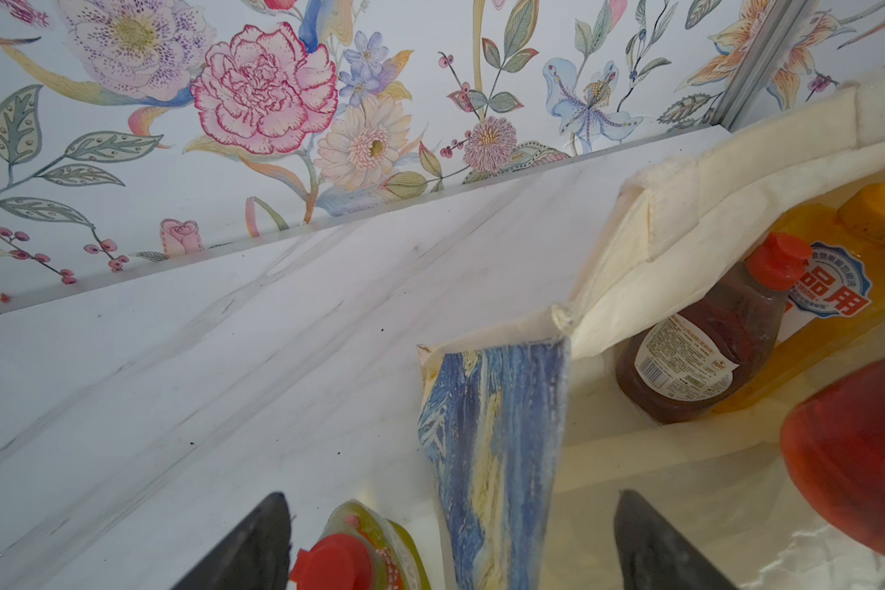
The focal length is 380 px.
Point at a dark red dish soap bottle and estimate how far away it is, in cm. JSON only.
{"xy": [693, 358], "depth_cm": 30.3}
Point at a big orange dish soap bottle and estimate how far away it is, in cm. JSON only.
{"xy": [856, 287], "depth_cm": 24.0}
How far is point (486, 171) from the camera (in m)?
0.609
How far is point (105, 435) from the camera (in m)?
0.369
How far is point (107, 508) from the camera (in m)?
0.335
